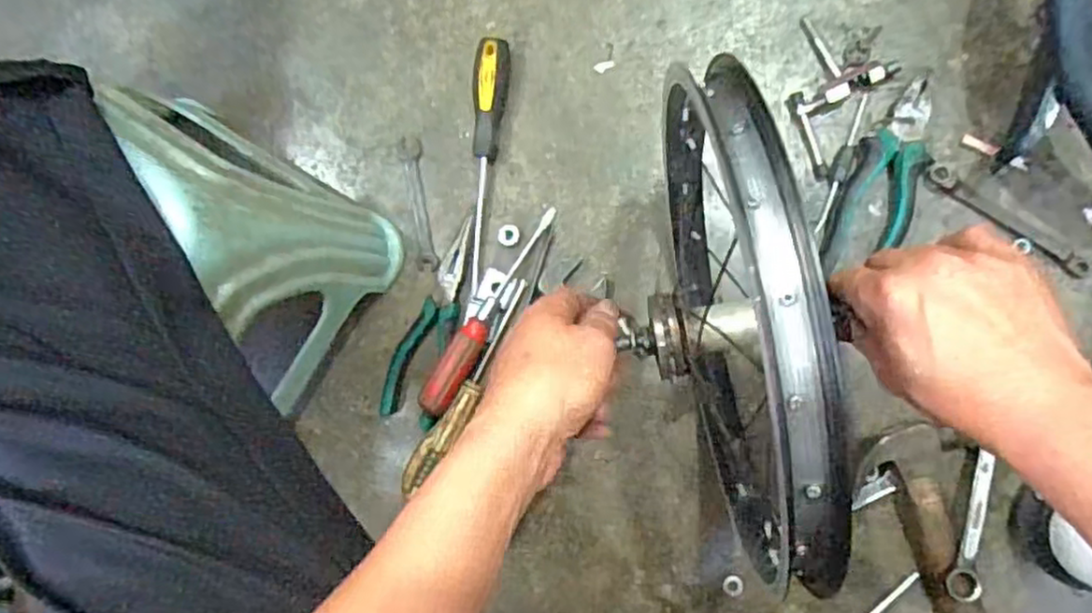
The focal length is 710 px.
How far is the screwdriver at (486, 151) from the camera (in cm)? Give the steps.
Opposite edges: (500, 38), (471, 295)
Physical span across the line of sight ≈ 22.2 cm
Span in the image = √((500 - 471)² + (295 - 38)²) = 259 px
Distance = focal length × physical span / span in the image = 710 × 22.2 / 259 = 60.9 cm
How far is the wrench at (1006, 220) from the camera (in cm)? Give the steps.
Opposite edges: (929, 165), (1089, 265)
Physical span across the line of sight ≈ 15.0 cm
Span in the image = √((1089 - 929)² + (265 - 165)²) = 189 px
Distance = focal length × physical span / span in the image = 710 × 15.0 / 189 = 56.3 cm
